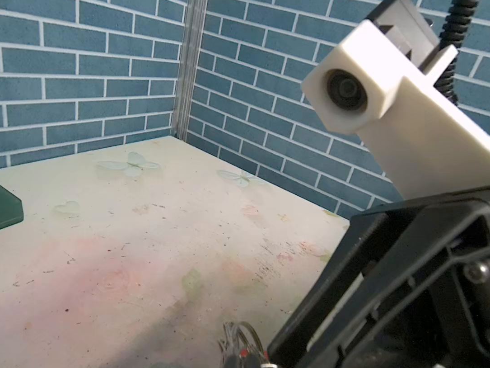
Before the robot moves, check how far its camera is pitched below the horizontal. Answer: About 23°.
